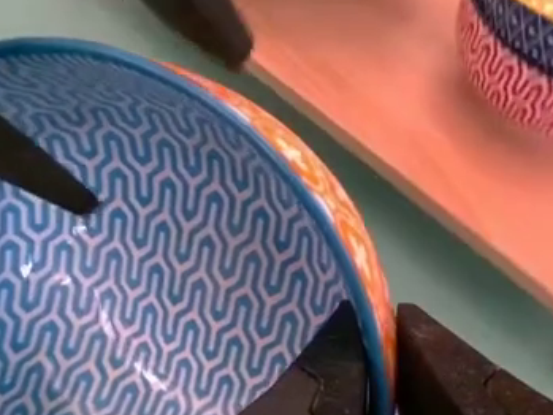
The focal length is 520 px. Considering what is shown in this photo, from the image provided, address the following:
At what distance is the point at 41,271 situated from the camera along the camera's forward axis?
15.0cm

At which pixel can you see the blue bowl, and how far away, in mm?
[91,249], 150 mm

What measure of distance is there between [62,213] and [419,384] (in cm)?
11.1

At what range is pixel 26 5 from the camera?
14.92 inches

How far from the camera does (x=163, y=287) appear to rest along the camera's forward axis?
0.482ft

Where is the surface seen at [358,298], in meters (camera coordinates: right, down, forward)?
(0.014, 0.015, 0.084)

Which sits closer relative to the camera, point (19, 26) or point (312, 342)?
point (312, 342)

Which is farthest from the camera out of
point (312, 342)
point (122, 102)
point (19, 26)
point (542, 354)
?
point (19, 26)

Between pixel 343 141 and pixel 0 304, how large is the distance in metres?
0.188

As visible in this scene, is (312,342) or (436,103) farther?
(436,103)

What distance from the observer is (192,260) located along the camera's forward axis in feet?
0.468

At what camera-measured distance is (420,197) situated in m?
0.263

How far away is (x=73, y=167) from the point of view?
0.462ft

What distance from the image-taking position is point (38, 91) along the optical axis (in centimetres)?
12.6

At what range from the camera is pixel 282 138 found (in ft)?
0.330

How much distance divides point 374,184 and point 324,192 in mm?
231

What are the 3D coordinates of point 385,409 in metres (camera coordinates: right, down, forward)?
(0.018, 0.033, 0.082)
